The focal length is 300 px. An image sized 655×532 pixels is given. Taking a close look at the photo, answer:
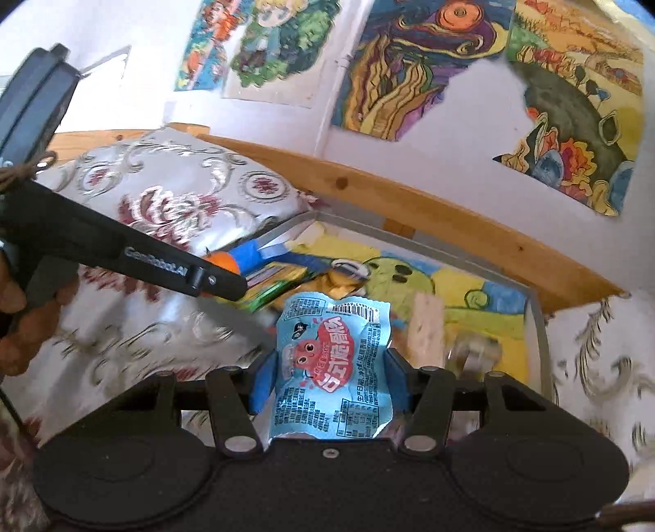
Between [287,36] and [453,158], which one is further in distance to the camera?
[287,36]

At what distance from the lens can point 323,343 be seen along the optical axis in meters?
0.138

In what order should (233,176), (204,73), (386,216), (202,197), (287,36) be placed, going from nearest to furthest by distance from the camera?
(202,197) → (233,176) → (386,216) → (287,36) → (204,73)

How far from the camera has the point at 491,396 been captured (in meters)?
0.072

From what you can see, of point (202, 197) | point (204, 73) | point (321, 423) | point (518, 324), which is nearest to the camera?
point (321, 423)

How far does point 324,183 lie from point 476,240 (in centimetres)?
25.2

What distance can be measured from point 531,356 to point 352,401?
0.261 metres

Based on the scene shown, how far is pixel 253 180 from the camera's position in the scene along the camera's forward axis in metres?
0.417

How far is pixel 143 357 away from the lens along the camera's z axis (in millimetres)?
247

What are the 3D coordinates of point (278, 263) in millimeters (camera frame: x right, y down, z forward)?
(-63, -21, 363)

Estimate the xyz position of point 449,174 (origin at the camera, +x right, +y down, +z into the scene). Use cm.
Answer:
(19.0, -17.1, 44.5)

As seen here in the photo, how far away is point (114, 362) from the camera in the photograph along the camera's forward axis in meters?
0.234

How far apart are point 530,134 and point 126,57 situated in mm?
1404

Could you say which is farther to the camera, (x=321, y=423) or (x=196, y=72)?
(x=196, y=72)

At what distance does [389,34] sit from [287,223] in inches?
15.58

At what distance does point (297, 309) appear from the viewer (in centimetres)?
15.3

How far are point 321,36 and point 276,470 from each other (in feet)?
2.164

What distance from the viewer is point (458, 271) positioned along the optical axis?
40.4cm

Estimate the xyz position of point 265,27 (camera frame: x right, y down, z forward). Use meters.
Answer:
(-0.150, -0.575, 0.503)

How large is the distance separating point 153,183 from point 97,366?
0.260 m

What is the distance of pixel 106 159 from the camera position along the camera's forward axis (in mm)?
375

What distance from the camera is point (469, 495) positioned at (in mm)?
39
